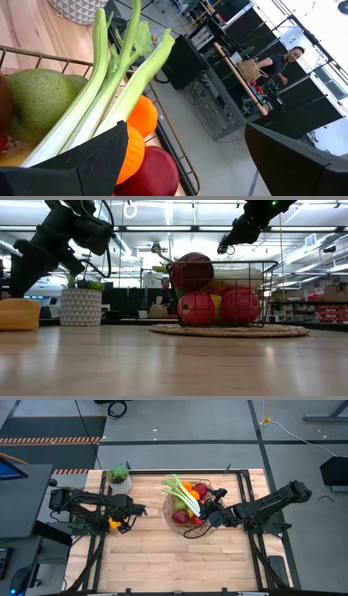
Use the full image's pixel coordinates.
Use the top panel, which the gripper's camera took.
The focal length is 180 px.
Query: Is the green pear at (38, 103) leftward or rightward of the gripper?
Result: Left, no doubt.
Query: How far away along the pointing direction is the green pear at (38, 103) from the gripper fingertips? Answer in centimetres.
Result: The green pear at (38, 103) is 4.7 cm ahead.
